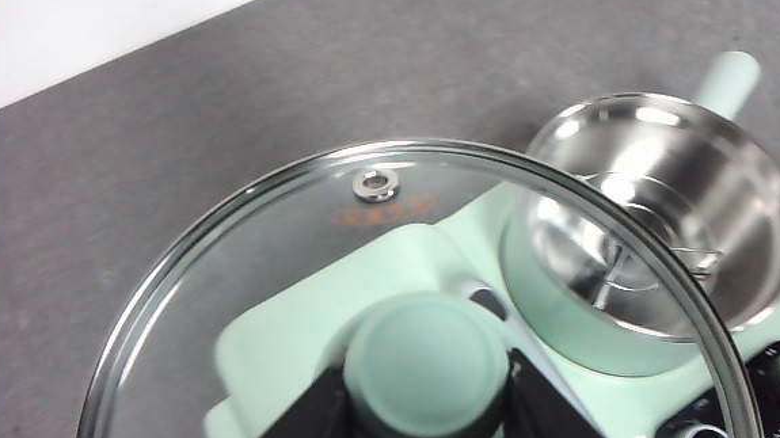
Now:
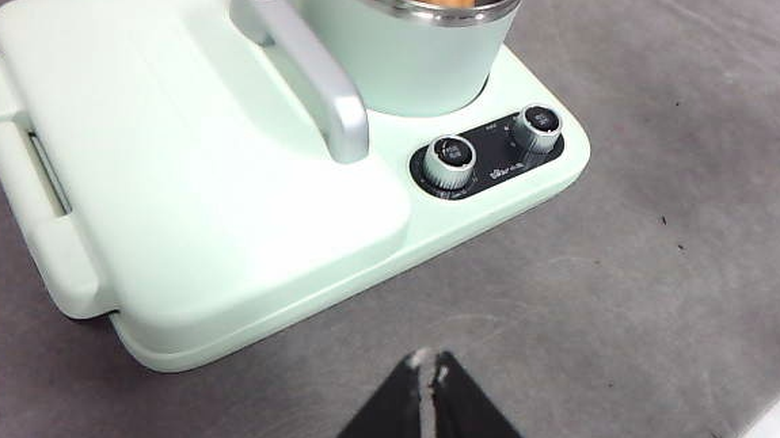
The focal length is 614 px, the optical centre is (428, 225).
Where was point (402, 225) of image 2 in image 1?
out of view
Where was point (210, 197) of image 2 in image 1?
out of view
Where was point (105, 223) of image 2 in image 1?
out of view
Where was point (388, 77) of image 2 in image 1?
[627, 360]
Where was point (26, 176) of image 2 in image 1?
out of view
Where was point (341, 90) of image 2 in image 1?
out of view
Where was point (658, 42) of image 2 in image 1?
out of view
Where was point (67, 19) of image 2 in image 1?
[287, 338]
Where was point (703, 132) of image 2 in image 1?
out of view
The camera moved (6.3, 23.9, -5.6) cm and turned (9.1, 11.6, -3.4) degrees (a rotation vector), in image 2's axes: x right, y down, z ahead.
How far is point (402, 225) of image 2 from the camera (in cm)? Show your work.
Same point in image 1: out of view, so can't triangulate
Estimated depth: about 35.6 cm
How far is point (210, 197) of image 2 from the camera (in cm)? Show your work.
Same point in image 1: out of view, so can't triangulate
Estimated depth: about 32.8 cm
